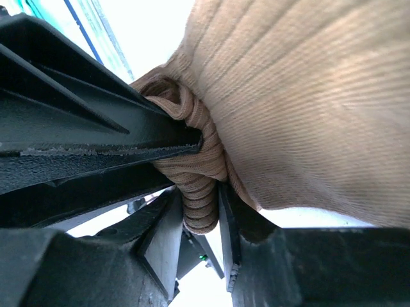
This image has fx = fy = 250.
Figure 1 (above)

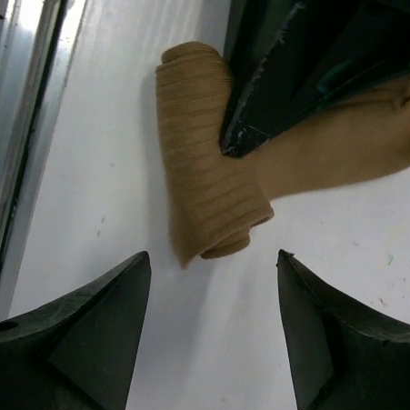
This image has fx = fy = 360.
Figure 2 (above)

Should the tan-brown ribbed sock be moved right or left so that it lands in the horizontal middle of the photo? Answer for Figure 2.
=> Left
